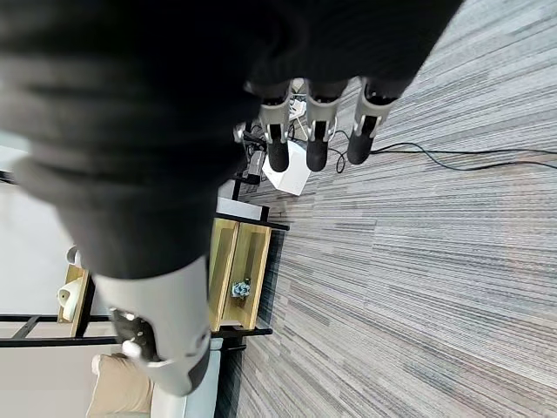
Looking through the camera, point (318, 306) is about 1106 millimeters away.
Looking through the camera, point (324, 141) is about 169 millimeters away.
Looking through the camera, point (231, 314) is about 1448 millimeters away.
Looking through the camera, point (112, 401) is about 1642 millimeters away.
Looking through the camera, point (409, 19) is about 58 millimeters away.
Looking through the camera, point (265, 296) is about 1505 millimeters away.
